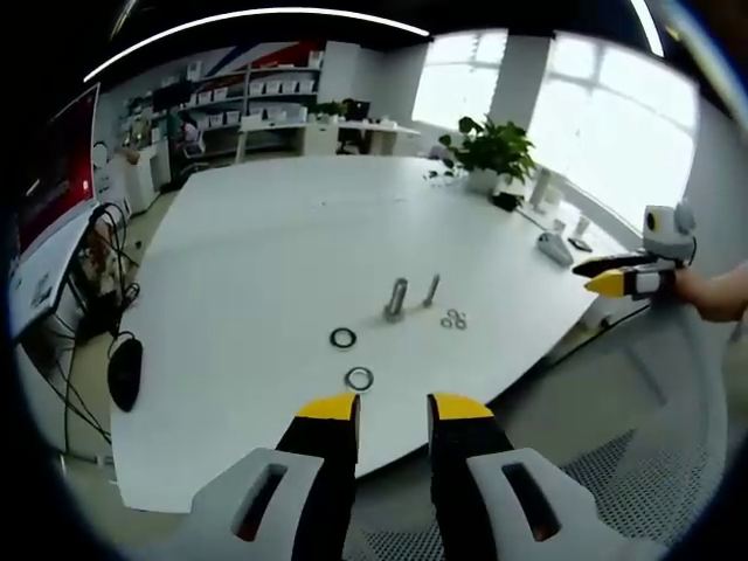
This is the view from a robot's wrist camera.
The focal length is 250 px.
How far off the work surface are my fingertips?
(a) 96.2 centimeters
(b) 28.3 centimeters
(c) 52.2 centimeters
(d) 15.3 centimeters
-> (d)
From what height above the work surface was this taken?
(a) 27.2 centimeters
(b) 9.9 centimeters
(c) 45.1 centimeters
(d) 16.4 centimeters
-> (a)
